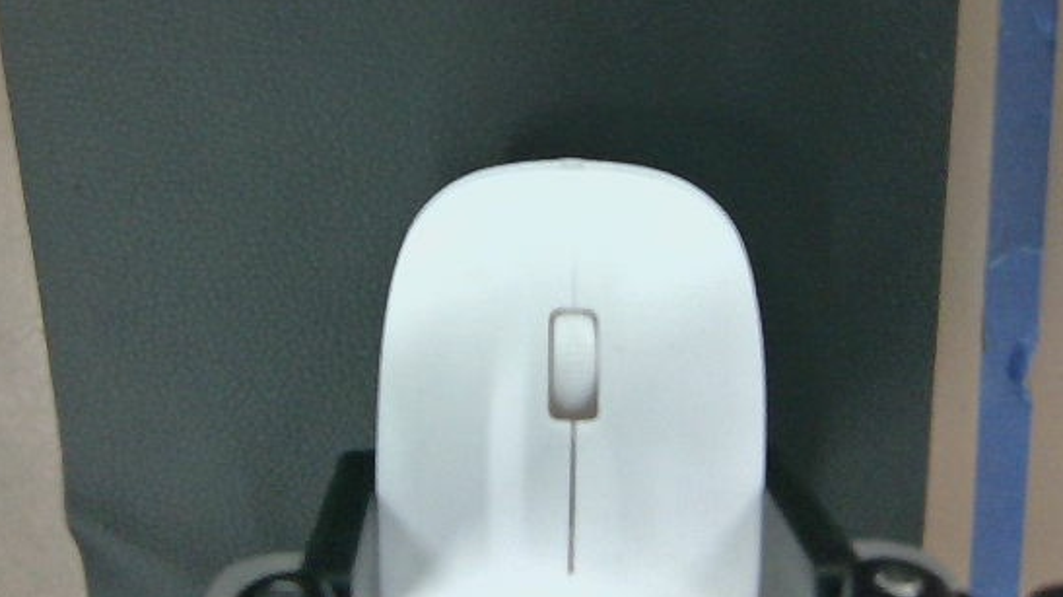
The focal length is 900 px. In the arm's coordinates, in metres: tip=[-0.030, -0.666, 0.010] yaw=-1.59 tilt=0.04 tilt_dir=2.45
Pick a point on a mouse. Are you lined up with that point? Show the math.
Mouse: at (572, 399)
Going straight down, the gripper lands at: (558, 492)
Offset right in the picture ≈ 0.002 m
Offset up in the picture ≈ 0.025 m
Picture right, in the arm's axes = (cos(yaw), sin(yaw)) = (cos(-1.59), sin(-1.59)) = (-0.019, -1.000)
Picture up, in the arm's axes = (-sin(yaw), cos(yaw)) = (1.000, -0.019)
Move = offset right × picture right + offset up × picture up = 0.002 × (-0.019, -1.000) + 0.025 × (1.000, -0.019) = (0.025, -0.002) m
Goal = tip + move = (-0.030, -0.666) + (0.025, -0.002) = (-0.005, -0.668) m
Distance to move = √(0.025² + (-0.002)²) = 0.025 m
Lined up (within 0.02 m)? 0.025 ≥ 0.02, so no
